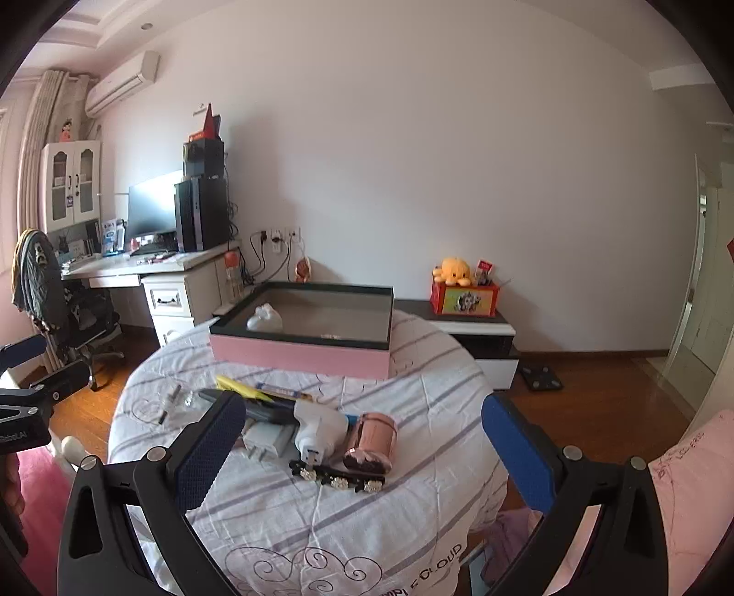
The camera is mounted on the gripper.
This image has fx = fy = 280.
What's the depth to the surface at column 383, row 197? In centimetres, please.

138.0 cm

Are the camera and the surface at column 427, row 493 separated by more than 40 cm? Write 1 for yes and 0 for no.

0

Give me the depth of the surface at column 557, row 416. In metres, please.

1.177 m

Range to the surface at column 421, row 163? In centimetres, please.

129.6 cm

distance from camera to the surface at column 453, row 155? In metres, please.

1.260 m

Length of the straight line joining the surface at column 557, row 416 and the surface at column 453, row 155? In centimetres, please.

149.1 cm

